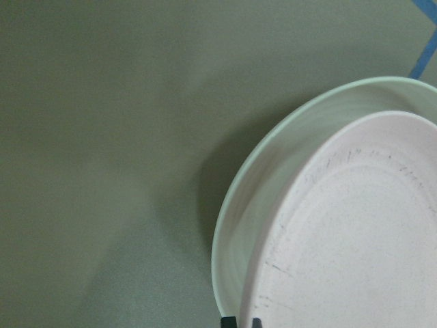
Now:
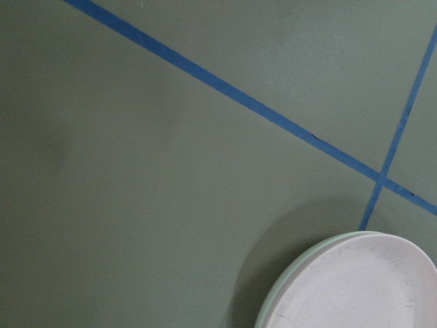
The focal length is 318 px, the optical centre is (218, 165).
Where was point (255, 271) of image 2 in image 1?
[246, 127]
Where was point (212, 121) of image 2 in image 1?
out of view
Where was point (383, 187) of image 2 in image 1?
out of view
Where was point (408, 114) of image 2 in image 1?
out of view
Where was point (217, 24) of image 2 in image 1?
out of view
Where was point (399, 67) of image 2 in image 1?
out of view
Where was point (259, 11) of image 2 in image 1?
out of view
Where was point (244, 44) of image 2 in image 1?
out of view
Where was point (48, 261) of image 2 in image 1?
out of view
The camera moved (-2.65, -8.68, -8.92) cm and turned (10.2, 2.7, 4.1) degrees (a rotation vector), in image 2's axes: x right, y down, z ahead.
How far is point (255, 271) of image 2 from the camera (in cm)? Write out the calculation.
Same point in image 1: (246, 127)
Lens distortion: small
With the camera's turn undone = (246, 127) rotated by (-10.2, -2.7, -4.1) degrees = (230, 182)
Disparity in y = 182 - 271 = -89 px
Pixels from centre = 182 - 165 = 17 px
Depth = (focal length * move down - pixels from centre * move ahead) / disparity = (318 * (-8.68) - 17 * (-8.92)) / (-89) = (-2760.24 - (-151.64)) / (-89) = -2608.6 / (-89) = 29.3 cm
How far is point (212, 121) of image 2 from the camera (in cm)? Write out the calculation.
Same point in image 1: out of view, so can't triangulate
Depth ≈ 26.6 cm
